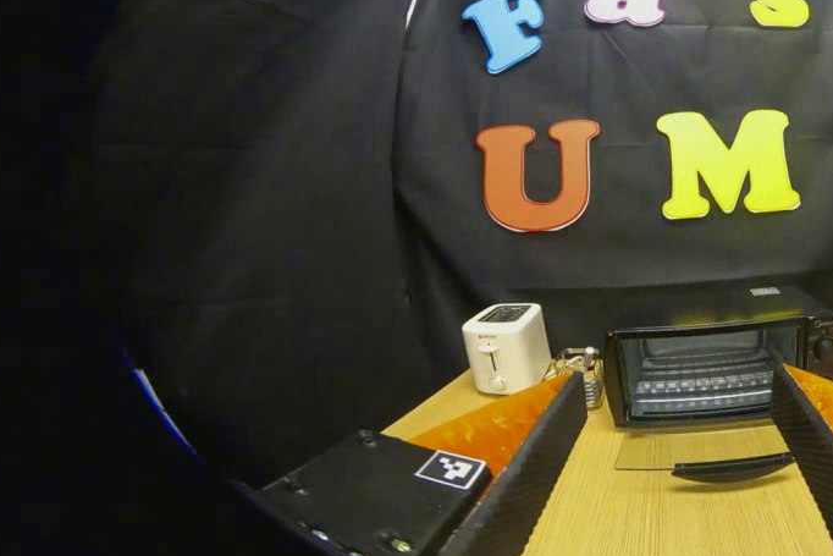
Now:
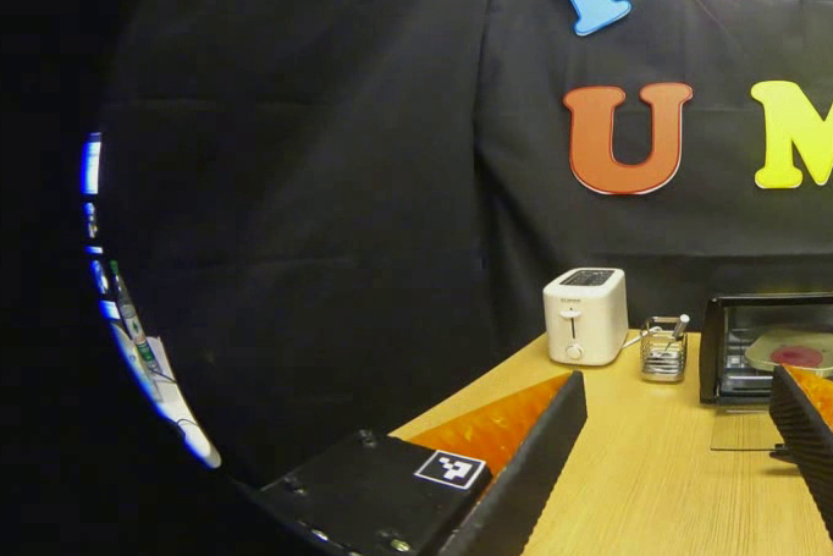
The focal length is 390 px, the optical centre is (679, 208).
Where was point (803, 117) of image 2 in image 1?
[708, 147]
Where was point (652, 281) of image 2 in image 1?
[568, 314]
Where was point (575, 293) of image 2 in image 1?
[492, 329]
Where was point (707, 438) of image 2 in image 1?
[620, 458]
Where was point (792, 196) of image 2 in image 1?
[699, 225]
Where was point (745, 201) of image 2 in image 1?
[654, 232]
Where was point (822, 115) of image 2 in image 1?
[727, 143]
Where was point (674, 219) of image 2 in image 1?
[586, 253]
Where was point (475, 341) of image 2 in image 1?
[411, 377]
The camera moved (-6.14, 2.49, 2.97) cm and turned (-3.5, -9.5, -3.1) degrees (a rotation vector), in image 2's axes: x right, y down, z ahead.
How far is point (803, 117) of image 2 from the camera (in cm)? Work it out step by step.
Match in image 1: (708, 147)
Lens distortion: too large to triangulate
Depth ≈ 87.0 cm
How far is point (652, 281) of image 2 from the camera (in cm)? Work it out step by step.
Match in image 1: (568, 314)
Lens distortion: too large to triangulate
Depth ≈ 88.9 cm
